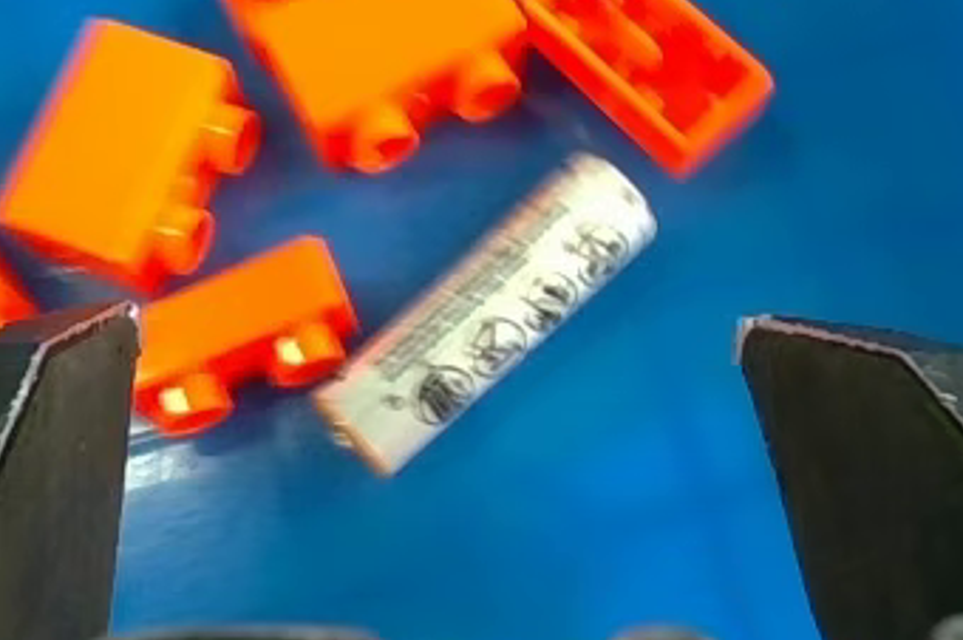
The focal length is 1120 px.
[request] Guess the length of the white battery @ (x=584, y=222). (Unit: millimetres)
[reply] 51 mm
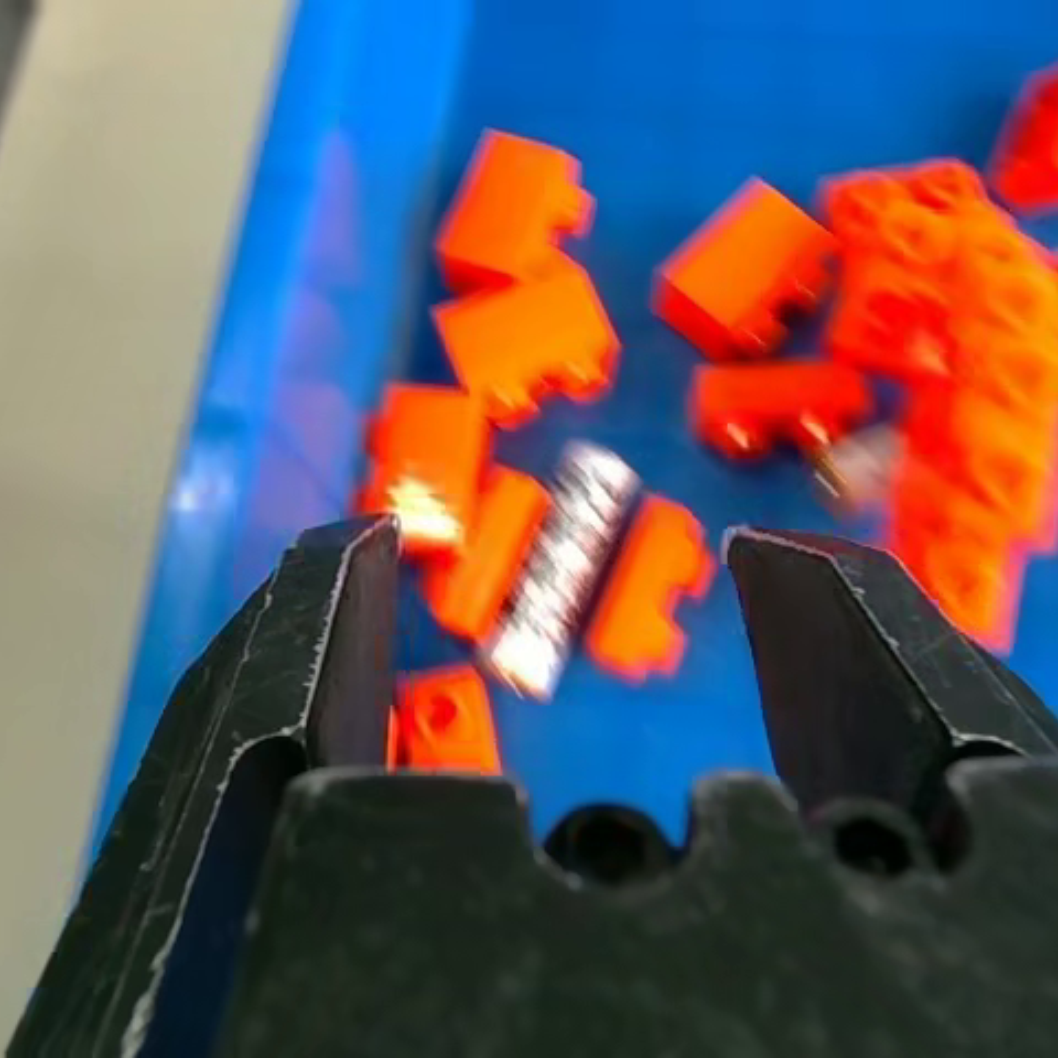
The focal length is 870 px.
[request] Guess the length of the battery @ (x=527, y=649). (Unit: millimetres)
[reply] 45 mm
